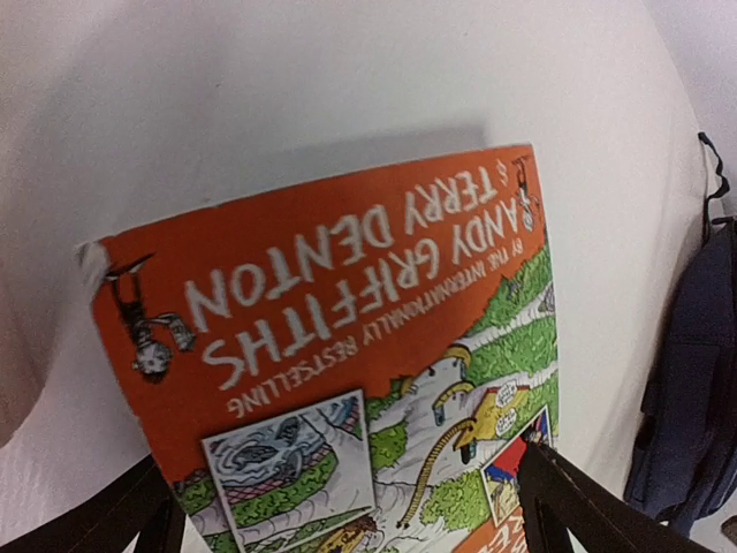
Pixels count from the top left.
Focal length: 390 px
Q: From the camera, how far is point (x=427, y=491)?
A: 0.105 meters
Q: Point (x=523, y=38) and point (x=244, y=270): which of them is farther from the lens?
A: Point (x=523, y=38)
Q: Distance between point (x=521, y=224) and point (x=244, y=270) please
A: 0.086 meters
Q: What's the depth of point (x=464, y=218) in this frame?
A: 0.104 meters
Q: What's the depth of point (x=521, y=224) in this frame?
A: 0.116 meters
